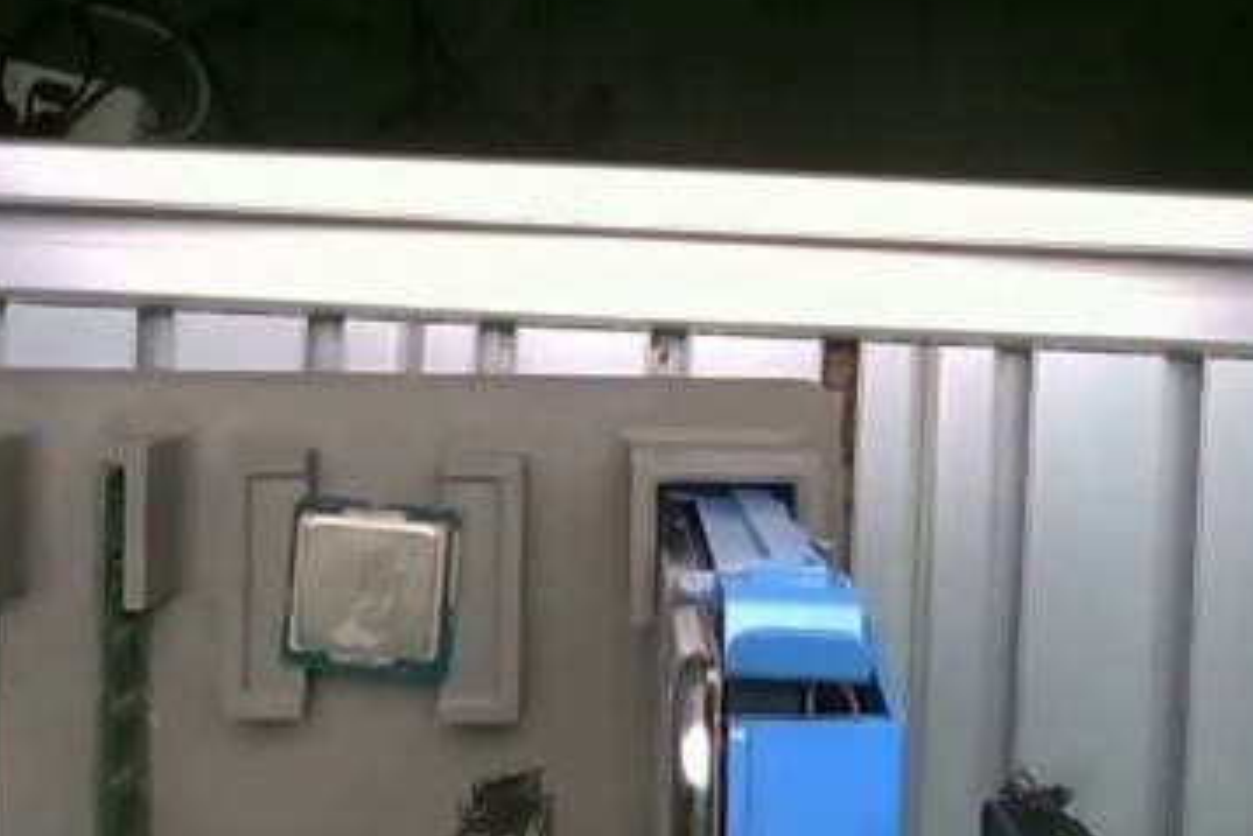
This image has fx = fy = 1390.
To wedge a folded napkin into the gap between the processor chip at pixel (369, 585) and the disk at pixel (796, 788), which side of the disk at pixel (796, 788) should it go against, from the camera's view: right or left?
left
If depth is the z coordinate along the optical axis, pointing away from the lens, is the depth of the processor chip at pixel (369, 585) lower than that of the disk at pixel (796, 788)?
no
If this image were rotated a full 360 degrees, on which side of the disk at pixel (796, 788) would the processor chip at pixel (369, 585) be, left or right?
left
